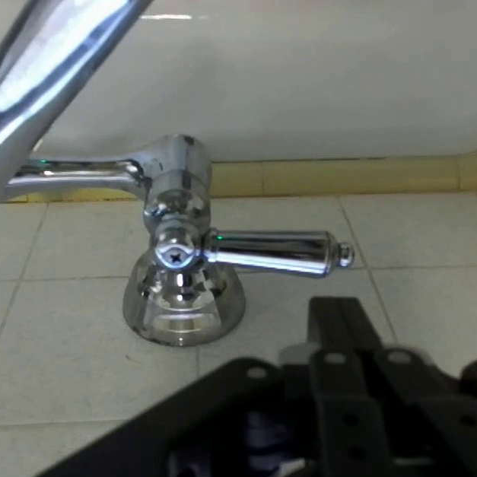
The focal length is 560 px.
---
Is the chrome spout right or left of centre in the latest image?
left

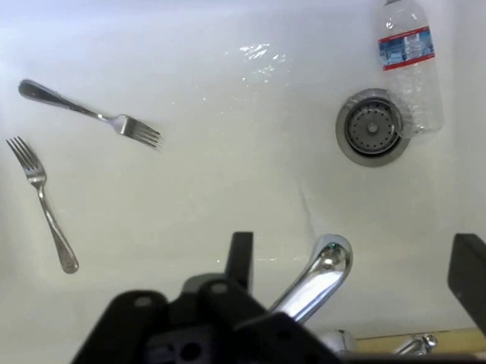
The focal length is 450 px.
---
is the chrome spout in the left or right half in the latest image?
right

